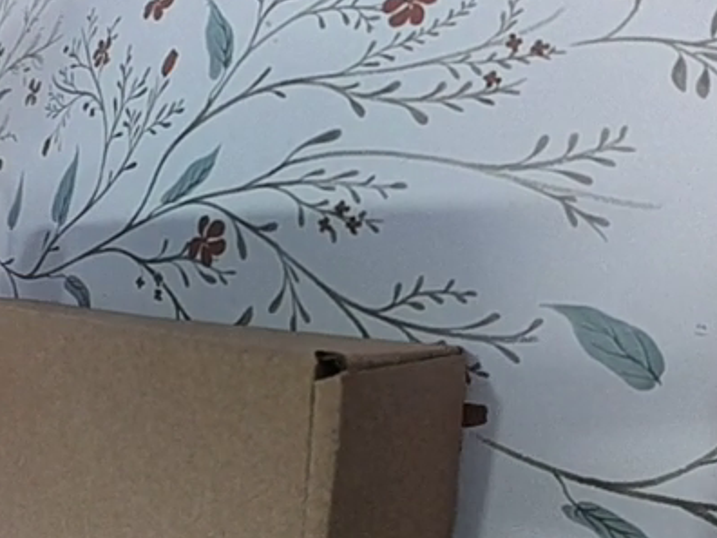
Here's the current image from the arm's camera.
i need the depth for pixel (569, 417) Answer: 0.120 metres
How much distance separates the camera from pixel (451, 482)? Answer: 0.127 metres
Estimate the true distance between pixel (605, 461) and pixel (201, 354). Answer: 0.082 metres
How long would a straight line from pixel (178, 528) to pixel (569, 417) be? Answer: 0.080 metres
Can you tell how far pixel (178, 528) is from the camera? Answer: 0.105 metres
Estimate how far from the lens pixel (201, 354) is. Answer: 0.106 metres
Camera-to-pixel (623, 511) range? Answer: 0.111 metres
